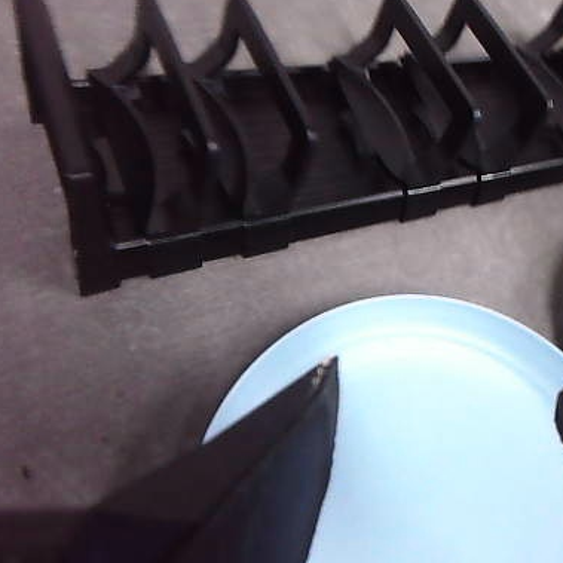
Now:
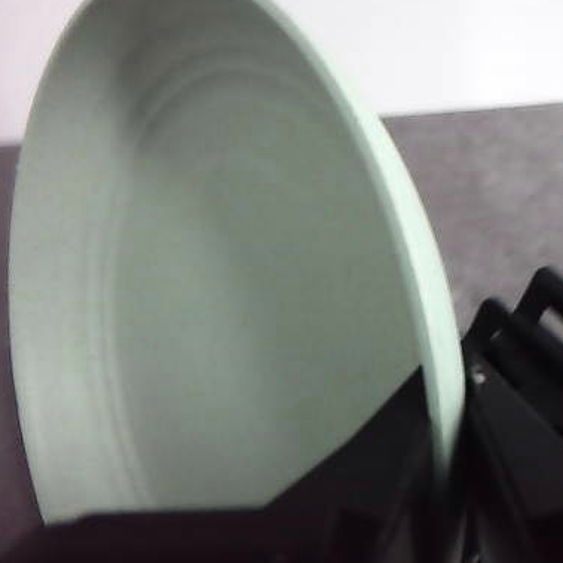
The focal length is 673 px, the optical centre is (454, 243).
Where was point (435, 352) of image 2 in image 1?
moved
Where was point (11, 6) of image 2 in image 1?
out of view
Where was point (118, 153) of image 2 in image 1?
out of view
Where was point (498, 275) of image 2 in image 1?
out of view
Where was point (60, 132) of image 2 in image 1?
out of view
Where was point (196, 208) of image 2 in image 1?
out of view
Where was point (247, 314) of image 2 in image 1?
out of view
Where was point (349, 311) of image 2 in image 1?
out of view
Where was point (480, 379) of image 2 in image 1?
on the gripper
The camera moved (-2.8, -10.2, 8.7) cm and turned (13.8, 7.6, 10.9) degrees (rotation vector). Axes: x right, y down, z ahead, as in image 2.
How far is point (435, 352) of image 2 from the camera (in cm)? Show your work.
Same point in image 1: it moved, so can't triangulate
Estimated depth ≈ 10.5 cm
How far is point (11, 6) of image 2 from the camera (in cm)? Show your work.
Same point in image 1: out of view, so can't triangulate
Estimated depth ≈ 48.8 cm
